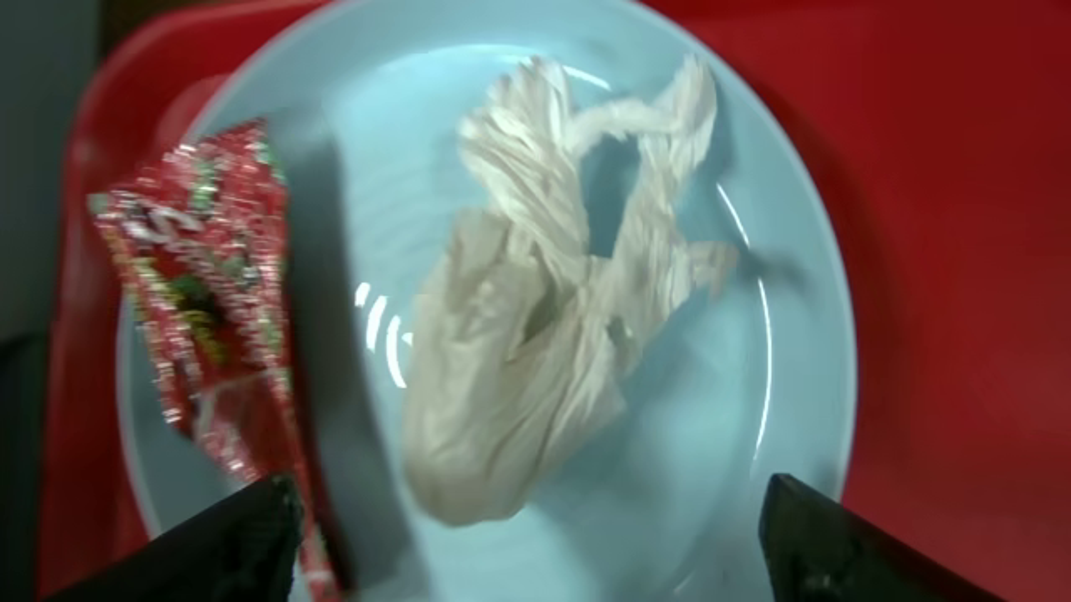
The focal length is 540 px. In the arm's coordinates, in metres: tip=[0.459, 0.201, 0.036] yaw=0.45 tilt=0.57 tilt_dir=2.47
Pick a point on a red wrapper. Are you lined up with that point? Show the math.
Red wrapper: pixel (191, 219)
Going straight down, the gripper lands at: (561, 466)
Error right in the picture ≈ -0.102 m
Error up in the picture ≈ 0.060 m
Picture right, in the arm's axes = (cos(yaw), sin(yaw)) = (cos(0.45), sin(0.45)) = (0.900, 0.435)
Picture up, in the arm's axes = (-sin(yaw), cos(yaw)) = (-0.435, 0.900)
Move = error right × picture right + error up × picture up = -0.102 × (0.900, 0.435) + 0.060 × (-0.435, 0.900) = (-0.118, 0.010) m
New position = tip + move = (0.459, 0.201) + (-0.118, 0.010) = (0.341, 0.211) m
Distance to move = √((-0.118)² + 0.010²) = 0.118 m
Lined up (within 0.02 m)? 0.118 ≥ 0.02, so no
